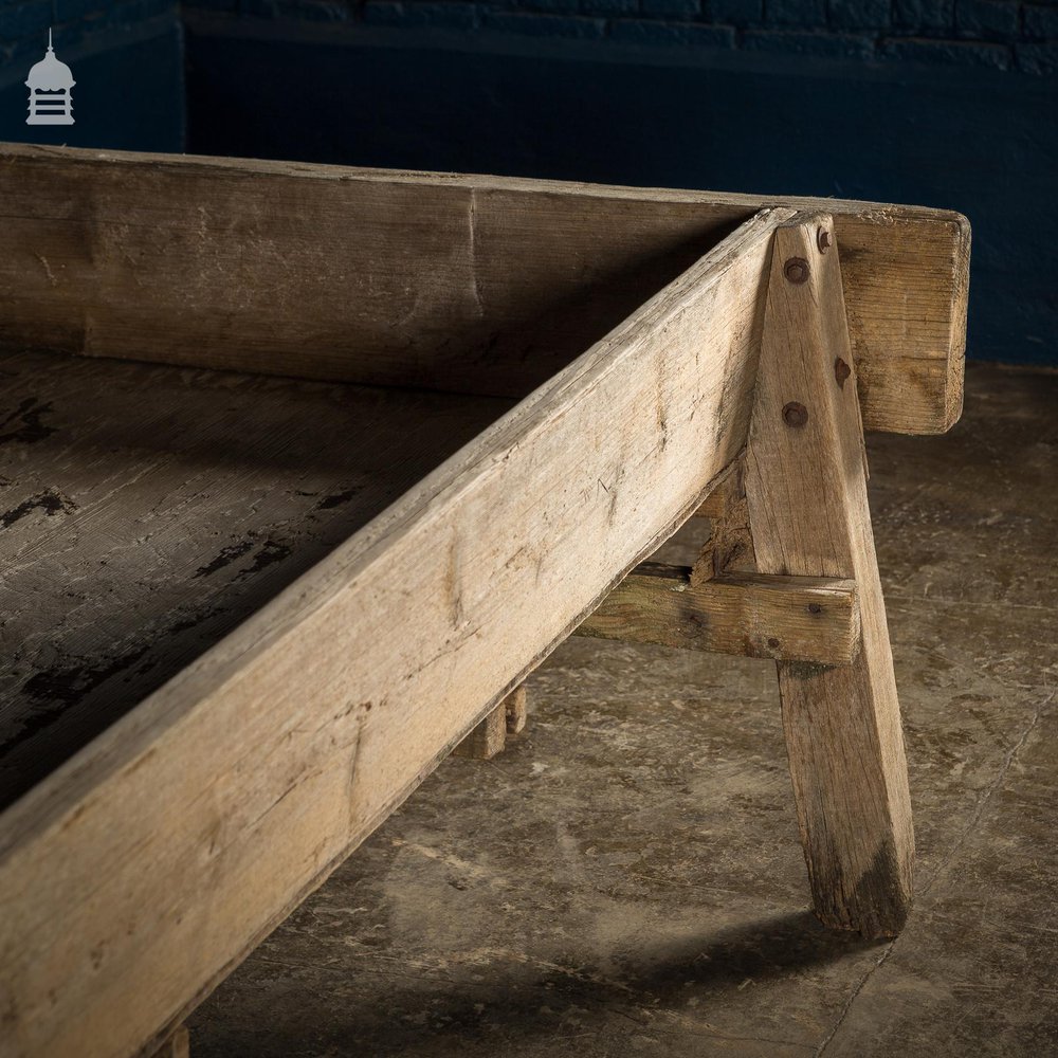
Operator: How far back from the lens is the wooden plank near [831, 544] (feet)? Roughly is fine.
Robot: 8 ft
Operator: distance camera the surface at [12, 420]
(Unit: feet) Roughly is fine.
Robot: 8 ft
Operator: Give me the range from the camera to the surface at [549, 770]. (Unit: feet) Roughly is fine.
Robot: 9 ft
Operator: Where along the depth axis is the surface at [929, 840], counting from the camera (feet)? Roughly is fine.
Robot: 9 ft
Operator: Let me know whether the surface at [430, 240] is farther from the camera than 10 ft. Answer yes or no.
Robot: no
